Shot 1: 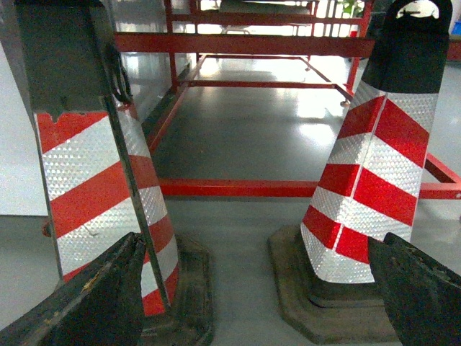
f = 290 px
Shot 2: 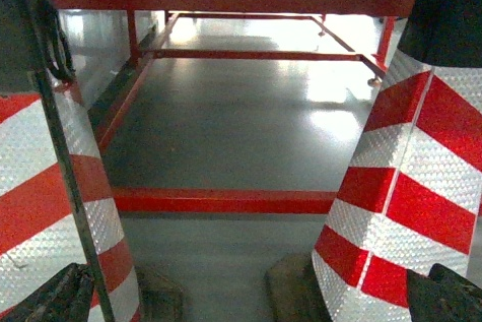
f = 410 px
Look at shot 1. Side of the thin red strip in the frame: right.
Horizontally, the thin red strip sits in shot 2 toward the right.
